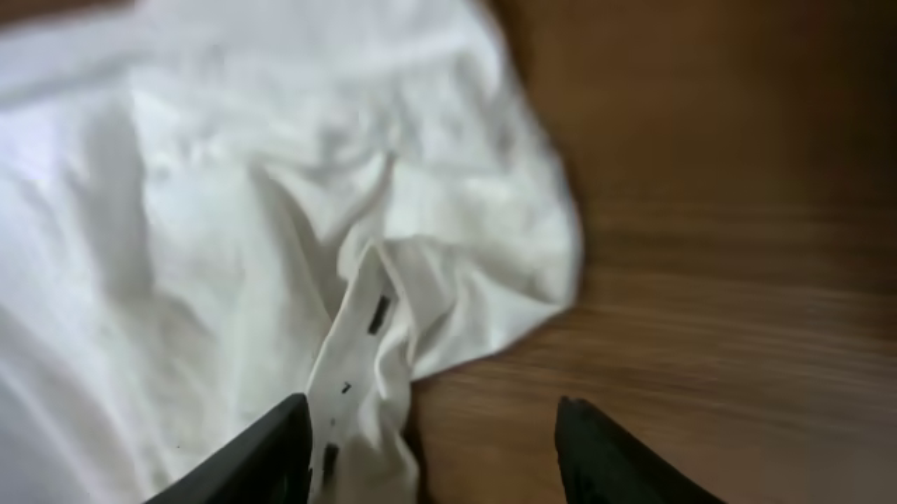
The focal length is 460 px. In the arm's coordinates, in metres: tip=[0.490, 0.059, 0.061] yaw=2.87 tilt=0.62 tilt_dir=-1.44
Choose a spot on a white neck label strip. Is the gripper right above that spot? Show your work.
White neck label strip: at (356, 336)
Where the gripper would land: (501, 372)
Offset right in the image: about -0.057 m
Offset up in the image: about 0.012 m
Image right, in the arm's axes = (cos(yaw), sin(yaw)) = (cos(2.87), sin(2.87)) = (-0.963, 0.268)
Image up, in the arm's axes = (-sin(yaw), cos(yaw)) = (-0.268, -0.963)
Move = offset right * image right + offset up * image up = -0.057 * (-0.963, 0.268) + 0.012 * (-0.268, -0.963) = (0.052, -0.027) m
Goal = tip + move = (0.490, 0.059) + (0.052, -0.027) = (0.542, 0.032) m
Length of the move = sqrt(0.052^2 + (-0.027)^2) = 0.059 m
Lined up (within 0.02 m)? 0.059 >= 0.02, so no
